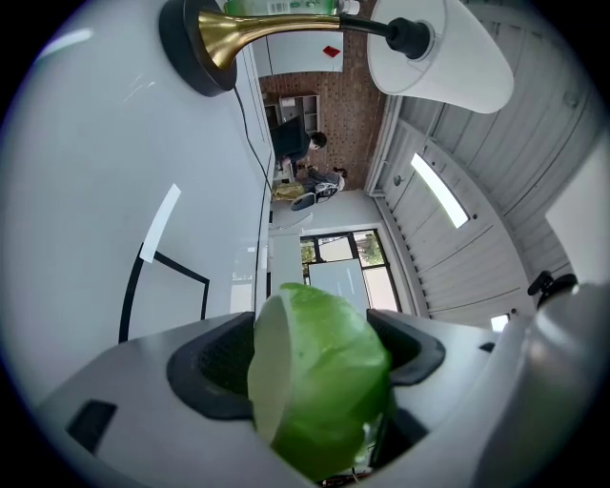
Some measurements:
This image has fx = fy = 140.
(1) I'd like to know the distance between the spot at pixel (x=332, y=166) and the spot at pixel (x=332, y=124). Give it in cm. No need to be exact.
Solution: The direct distance between the spot at pixel (x=332, y=166) and the spot at pixel (x=332, y=124) works out to 91 centimeters.
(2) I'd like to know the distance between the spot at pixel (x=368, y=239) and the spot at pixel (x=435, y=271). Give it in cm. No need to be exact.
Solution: The direct distance between the spot at pixel (x=368, y=239) and the spot at pixel (x=435, y=271) works out to 159 centimeters.
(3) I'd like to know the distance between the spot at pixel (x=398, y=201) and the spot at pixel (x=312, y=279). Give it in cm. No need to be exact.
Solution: The direct distance between the spot at pixel (x=398, y=201) and the spot at pixel (x=312, y=279) works out to 239 centimeters.
